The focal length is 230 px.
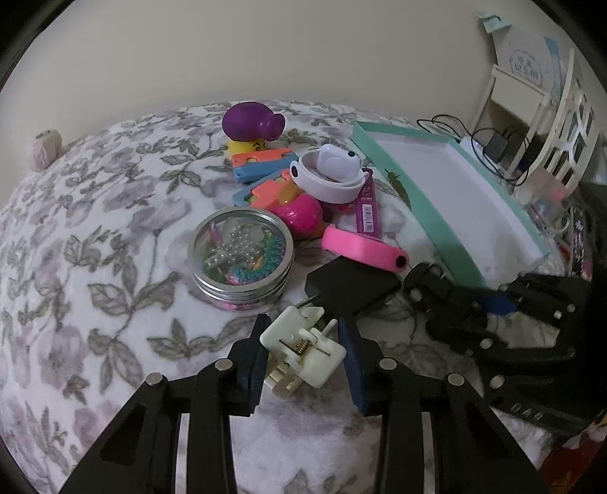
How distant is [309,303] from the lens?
0.14 meters

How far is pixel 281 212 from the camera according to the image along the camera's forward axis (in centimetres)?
16.9

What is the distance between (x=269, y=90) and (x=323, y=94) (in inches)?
4.81

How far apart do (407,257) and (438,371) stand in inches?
3.52

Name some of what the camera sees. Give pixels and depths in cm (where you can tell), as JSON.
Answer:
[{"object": "floral blanket", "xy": [94, 236]}, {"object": "flat black block", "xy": [353, 283], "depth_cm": 14.2}, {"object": "cream spring clip", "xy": [303, 352], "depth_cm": 9.8}, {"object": "round tin", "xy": [240, 258], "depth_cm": 14.5}, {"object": "purple toy", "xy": [252, 120], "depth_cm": 21.5}]

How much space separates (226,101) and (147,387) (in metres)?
0.52

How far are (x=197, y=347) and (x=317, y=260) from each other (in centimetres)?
10.9

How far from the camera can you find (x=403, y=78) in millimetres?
402

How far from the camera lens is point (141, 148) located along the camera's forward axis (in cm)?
26.8

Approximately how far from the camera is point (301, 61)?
0.36 metres

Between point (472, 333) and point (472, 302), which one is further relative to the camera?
point (472, 302)

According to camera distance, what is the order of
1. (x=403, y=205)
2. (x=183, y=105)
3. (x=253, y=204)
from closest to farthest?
(x=253, y=204) → (x=403, y=205) → (x=183, y=105)

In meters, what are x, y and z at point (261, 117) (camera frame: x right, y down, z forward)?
(-0.045, -0.155, 0.216)

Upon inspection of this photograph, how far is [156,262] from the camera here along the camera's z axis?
16.3cm

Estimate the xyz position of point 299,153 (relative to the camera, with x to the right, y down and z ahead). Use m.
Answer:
(-0.004, -0.136, 0.273)

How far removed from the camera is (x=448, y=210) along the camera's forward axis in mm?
246

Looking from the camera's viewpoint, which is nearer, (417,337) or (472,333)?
(472,333)

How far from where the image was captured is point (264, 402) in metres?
0.12
